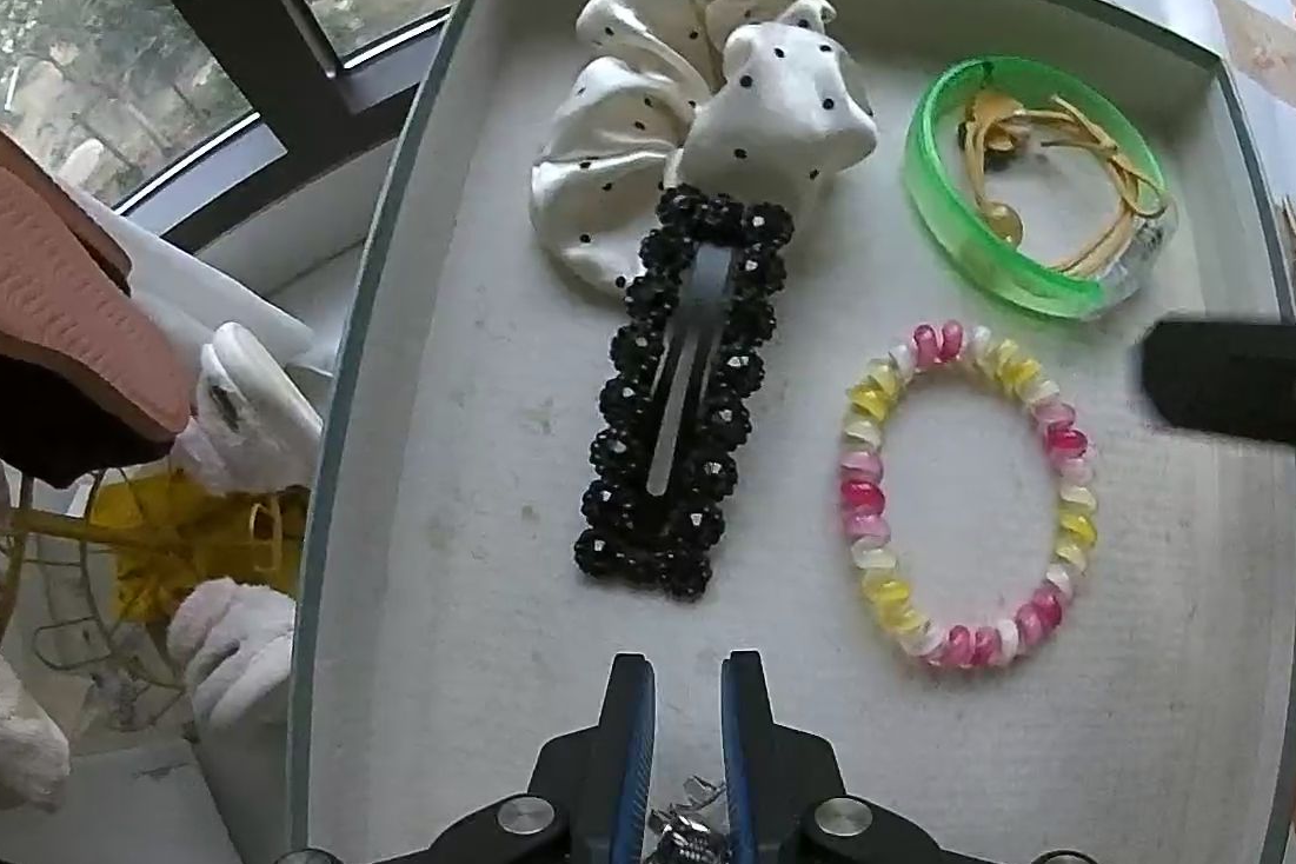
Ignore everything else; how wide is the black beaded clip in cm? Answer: 2.6 cm
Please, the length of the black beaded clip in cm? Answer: 7.9 cm
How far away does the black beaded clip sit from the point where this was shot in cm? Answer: 13.8 cm
